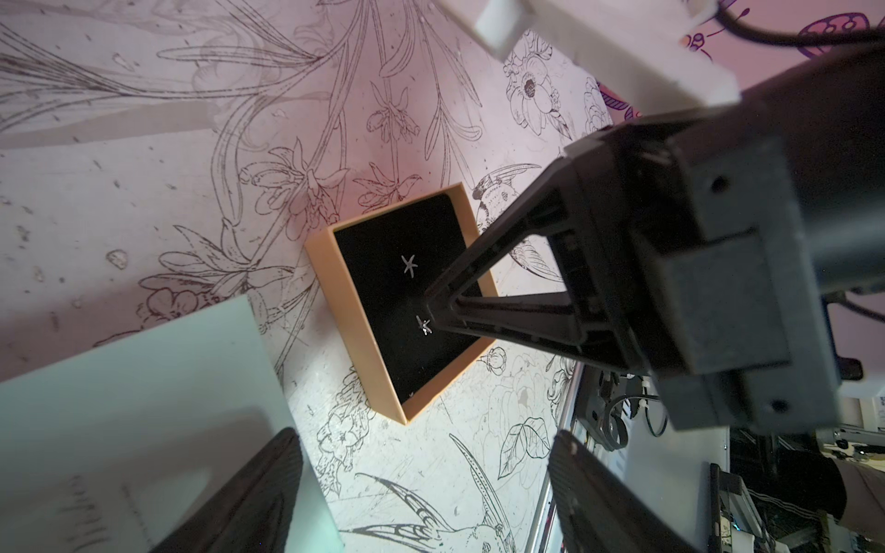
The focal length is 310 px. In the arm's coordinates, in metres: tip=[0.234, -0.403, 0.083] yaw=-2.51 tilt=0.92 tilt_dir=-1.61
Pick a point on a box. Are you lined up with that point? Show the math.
Box: pixel (379, 256)
Going straight down, the gripper lands at: (334, 408)
Gap right in the picture ≈ 0.007 m
Gap up in the picture ≈ 0.067 m
Picture right, in the arm's axes = (cos(yaw), sin(yaw)) = (cos(-2.51), sin(-2.51)) = (-0.807, -0.590)
Picture up, in the arm's axes = (-sin(yaw), cos(yaw)) = (0.590, -0.807)
Move = gap right · picture right + gap up · picture up = 0.007 · (-0.807, -0.590) + 0.067 · (0.590, -0.807) = (0.034, -0.058) m
Target = tip + move = (0.234, -0.403) + (0.034, -0.058) = (0.268, -0.461) m
Distance to move = √(0.034² + (-0.058)²) = 0.067 m
Lined up (within 0.02 m)? 0.067 ≥ 0.02, so no
